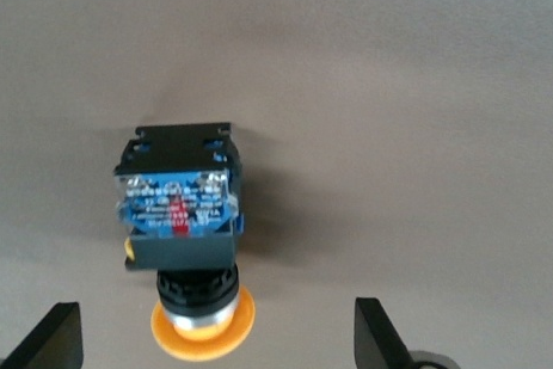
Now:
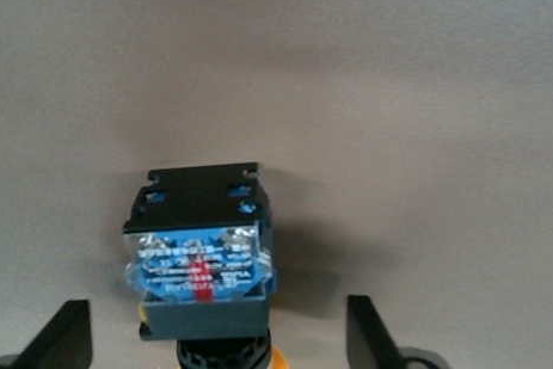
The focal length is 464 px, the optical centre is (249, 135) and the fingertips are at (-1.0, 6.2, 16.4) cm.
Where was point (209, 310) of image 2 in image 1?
[185, 244]
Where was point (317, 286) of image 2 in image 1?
[282, 234]
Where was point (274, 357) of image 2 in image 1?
[241, 292]
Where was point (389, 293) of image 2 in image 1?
[349, 243]
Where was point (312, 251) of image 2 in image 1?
[279, 202]
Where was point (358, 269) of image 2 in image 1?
[321, 220]
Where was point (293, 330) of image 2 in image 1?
[260, 273]
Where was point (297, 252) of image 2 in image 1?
[265, 202]
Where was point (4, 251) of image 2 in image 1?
[6, 195]
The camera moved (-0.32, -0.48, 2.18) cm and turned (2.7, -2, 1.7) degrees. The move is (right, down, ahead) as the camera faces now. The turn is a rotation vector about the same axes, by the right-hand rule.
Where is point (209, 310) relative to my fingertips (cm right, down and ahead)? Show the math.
Same point in image 1: (185, 244)
Lens distortion: small
Without the rotation = (185, 244) rotated by (-2.7, 2, -1.7) degrees = (204, 268)
Parallax in y = 268 − 310 = -42 px
Pixels from centre = 268 − 135 = 133 px
Depth = (focal length × move down − pixels from centre × move ahead) ÷ parallax = (464 × (-0.48) − 133 × 2.18) ÷ (-42) = (-222.72 − 289.94) ÷ (-42) = -512.66 ÷ (-42) = 12.2 cm
Right of the camera = (x − centre x) × depth ÷ focal length = (209 − 249) × 12.2 ÷ 464 = -1.1 cm
Down from the camera = (y − centre y) × depth ÷ focal length = (310 − 135) × 12.2 ÷ 464 = 4.6 cm
Offset = (right, down, depth) − fingertips = (-1.1, 4.6, 12.2) − (-1.0, 6.2, 16.4) = (-0.1, -1.6, -4.2) cm
Between the fingers? no
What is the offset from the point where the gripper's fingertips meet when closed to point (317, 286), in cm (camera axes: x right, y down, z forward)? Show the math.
Same point in image 1: (282, 234)
Lens distortion: small
Without the rotation = (282, 234) rotated by (-2.7, 2, -1.7) degrees = (302, 256)
Parallax in y = 256 − 286 = -30 px
Pixels from centre = 256 − 135 = 121 px
Depth = (focal length × move down − pixels from centre × move ahead) ÷ parallax = (464 × (-0.48) − 121 × 2.18) ÷ (-30) = (-222.72 − 263.78) ÷ (-30) = -486.5 ÷ (-30) = 16.2 cm
Right of the camera = (x − centre x) × depth ÷ focal length = (317 − 249) × 16.2 ÷ 464 = 2.4 cm
Down from the camera = (y − centre y) × depth ÷ focal length = (286 − 135) × 16.2 ÷ 464 = 5.3 cm
Offset = (right, down, depth) − fingertips = (2.4, 5.3, 16.2) − (-1.0, 6.2, 16.4) = (3.4, -0.9, -0.2) cm
Between the fingers? maybe
